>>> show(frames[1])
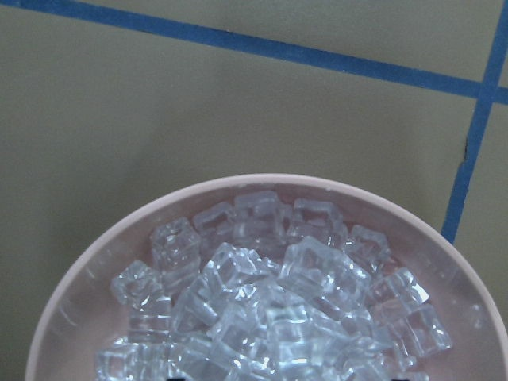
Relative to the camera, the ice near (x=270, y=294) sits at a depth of seventeen centimetres.
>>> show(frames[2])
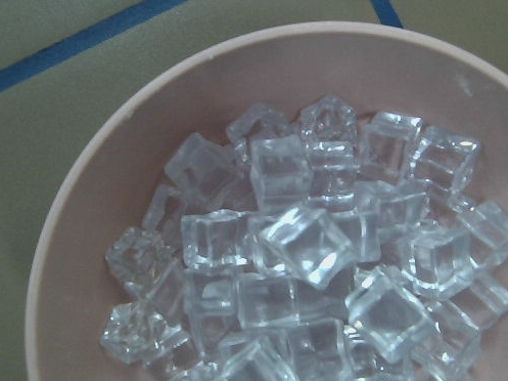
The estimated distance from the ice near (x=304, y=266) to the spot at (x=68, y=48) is seventeen centimetres.
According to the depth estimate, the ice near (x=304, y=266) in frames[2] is sixteen centimetres from the camera.
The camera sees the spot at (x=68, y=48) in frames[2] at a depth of twenty-five centimetres.
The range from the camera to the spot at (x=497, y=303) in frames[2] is twenty centimetres.
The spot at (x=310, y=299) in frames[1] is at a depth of eighteen centimetres.
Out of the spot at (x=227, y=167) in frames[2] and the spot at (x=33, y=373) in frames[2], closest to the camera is the spot at (x=33, y=373) in frames[2].
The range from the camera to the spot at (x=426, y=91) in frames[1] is twenty-three centimetres.
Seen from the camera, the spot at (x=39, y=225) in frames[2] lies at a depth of twenty-four centimetres.
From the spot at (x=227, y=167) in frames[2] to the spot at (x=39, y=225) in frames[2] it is eleven centimetres.
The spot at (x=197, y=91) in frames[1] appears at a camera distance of twenty-three centimetres.
